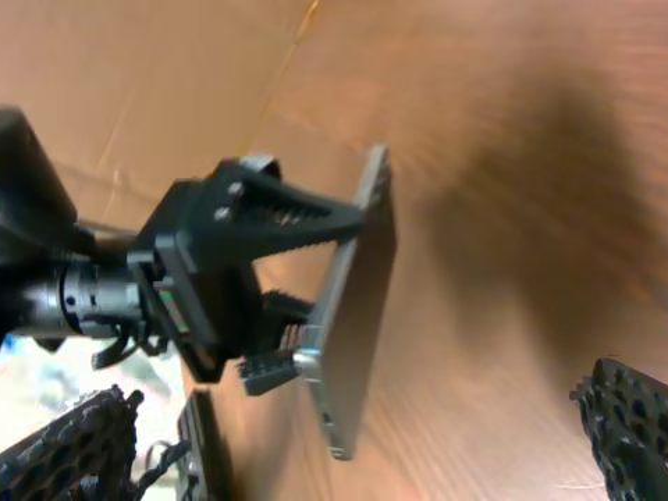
Depth-wise, of the phone at [354, 320] and the surface at [539, 227], the nearer is the phone at [354, 320].
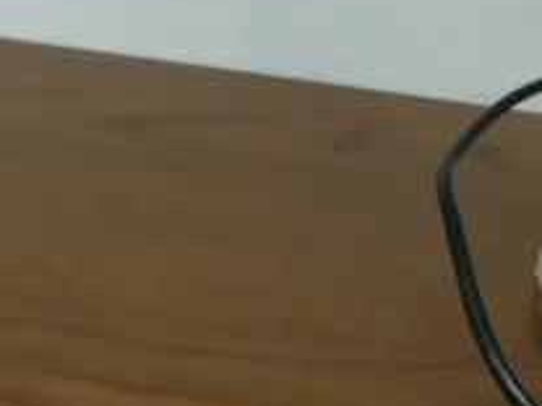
Depth-wise, of the surface at [483, 94] and the surface at [1, 235], the nearer is the surface at [1, 235].
